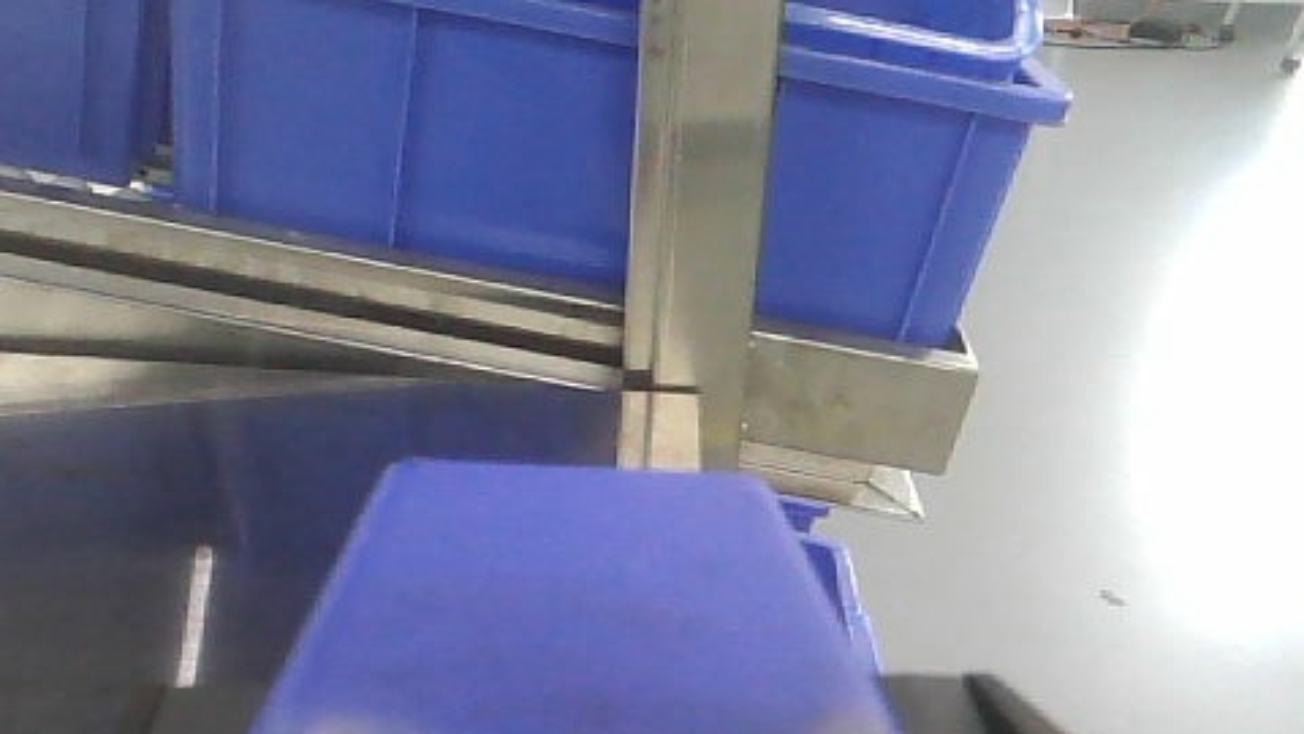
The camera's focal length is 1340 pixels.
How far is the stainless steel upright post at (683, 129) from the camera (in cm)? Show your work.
Actual size ≈ 6.4 cm
Edges: (637, 127), (770, 134)
Apparent size = √((770 − 637)² + (134 − 127)²) = 133 px
Distance = focal length × actual size ÷ apparent size = 1340 × 6.4 ÷ 133 = 64.5 cm
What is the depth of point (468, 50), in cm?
69.9
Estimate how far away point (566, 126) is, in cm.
71.2
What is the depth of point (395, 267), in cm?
72.5
